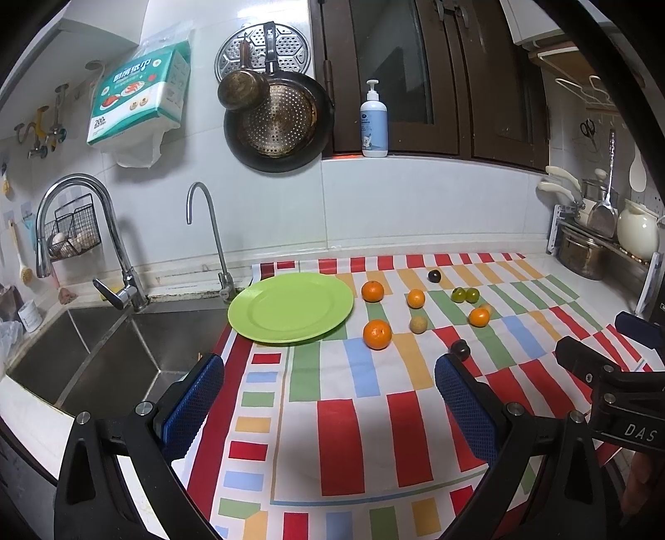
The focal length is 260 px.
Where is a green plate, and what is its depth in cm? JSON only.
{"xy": [287, 308], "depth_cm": 44.7}
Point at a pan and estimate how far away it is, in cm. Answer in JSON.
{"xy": [280, 136], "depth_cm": 43.3}
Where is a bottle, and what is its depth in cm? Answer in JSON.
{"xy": [373, 111], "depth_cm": 45.5}
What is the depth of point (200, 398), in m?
0.08
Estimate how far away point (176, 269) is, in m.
0.58
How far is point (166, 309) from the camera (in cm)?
50.9
